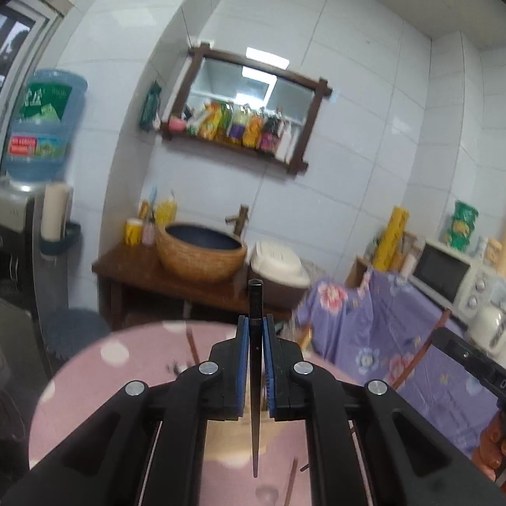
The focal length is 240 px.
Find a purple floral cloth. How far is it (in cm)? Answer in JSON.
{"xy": [371, 329], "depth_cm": 99.5}
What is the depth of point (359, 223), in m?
1.295
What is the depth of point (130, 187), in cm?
92.5
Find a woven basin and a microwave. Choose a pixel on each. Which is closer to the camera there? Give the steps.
Woven basin: pixel (195, 252), depth: about 80.0 cm
Microwave: pixel (457, 281), depth: about 72.3 cm
Depths: 72.3 < 80.0
Closer to the camera: microwave
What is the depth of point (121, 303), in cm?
82.2
